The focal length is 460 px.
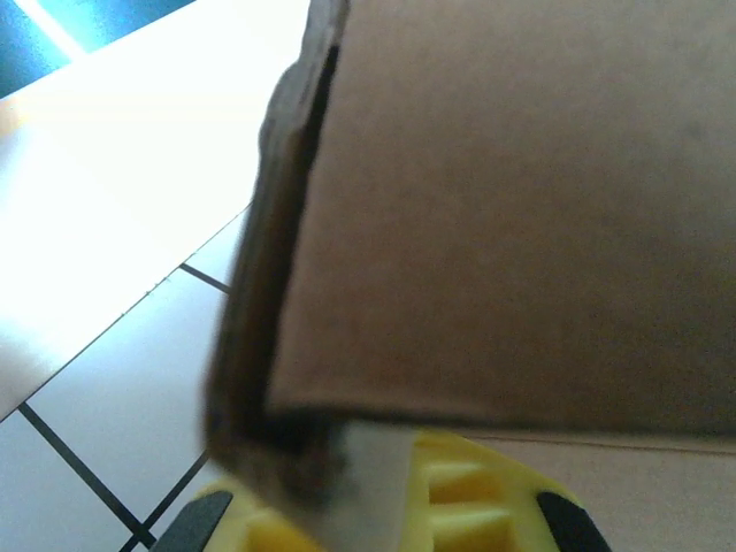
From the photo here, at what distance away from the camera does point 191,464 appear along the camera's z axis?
17.9 centimetres

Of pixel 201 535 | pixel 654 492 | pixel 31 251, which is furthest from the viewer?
pixel 31 251

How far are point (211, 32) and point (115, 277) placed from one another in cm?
13.3

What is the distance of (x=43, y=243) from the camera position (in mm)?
197

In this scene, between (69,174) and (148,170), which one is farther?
(148,170)

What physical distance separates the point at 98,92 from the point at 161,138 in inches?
1.38

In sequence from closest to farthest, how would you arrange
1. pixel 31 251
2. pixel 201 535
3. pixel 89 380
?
pixel 201 535, pixel 31 251, pixel 89 380

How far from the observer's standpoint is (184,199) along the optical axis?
24.8 cm

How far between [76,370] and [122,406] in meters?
0.039

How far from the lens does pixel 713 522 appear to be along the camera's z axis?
140 mm

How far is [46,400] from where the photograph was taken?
211mm

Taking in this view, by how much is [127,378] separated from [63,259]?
0.062 m

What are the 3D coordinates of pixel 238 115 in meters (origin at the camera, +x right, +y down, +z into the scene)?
(-0.073, -0.093, 0.259)

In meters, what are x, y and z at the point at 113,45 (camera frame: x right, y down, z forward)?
(-0.109, -0.100, 0.194)

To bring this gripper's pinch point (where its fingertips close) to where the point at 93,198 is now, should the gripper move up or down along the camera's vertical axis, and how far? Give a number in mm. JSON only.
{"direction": "up", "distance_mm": 71}

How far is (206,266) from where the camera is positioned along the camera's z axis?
255 mm

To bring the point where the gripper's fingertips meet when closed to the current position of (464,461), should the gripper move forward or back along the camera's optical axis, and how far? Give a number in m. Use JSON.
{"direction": "back", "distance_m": 0.021}

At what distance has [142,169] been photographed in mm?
223

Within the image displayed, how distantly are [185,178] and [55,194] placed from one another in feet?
0.210

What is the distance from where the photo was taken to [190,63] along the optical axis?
0.737 feet

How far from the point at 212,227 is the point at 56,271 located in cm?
8.5

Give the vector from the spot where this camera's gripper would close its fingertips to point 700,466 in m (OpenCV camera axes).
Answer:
(0.110, 0.028, 0.057)

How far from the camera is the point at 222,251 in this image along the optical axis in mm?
262

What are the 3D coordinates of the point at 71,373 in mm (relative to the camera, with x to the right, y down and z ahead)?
(-143, 46, 220)

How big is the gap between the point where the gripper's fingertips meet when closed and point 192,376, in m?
0.140

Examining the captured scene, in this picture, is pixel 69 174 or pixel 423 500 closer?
pixel 423 500

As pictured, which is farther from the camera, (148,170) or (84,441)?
(148,170)
